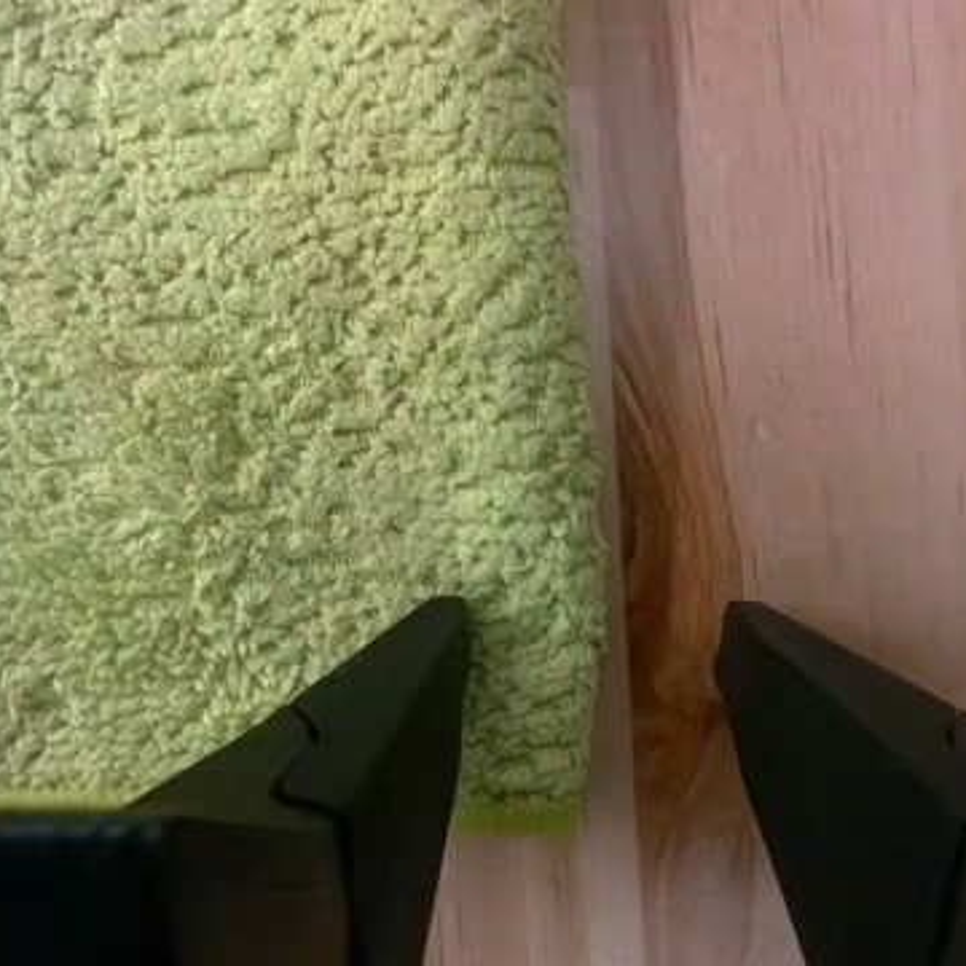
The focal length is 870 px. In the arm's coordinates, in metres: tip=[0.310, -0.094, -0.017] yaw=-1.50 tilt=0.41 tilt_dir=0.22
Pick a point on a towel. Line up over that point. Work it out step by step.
Towel: at (130, 411)
Where the gripper would land: (612, 642)
Offset right in the picture: about -0.060 m
Offset up in the picture: about 0.029 m
Picture right, in the arm's axes = (cos(yaw), sin(yaw)) = (cos(-1.50), sin(-1.50)) = (0.071, -0.997)
Picture up, in the arm's axes = (-sin(yaw), cos(yaw)) = (0.997, 0.071)
Move = offset right * picture right + offset up * picture up = -0.060 * (0.071, -0.997) + 0.029 * (0.997, 0.071) = (0.025, 0.062) m
Target = tip + move = (0.310, -0.094) + (0.025, 0.062) = (0.335, -0.032) m
Distance to move = sqrt(0.025^2 + 0.062^2) = 0.067 m
Already lined up (within 0.02 m)? 0.067 >= 0.02, so no
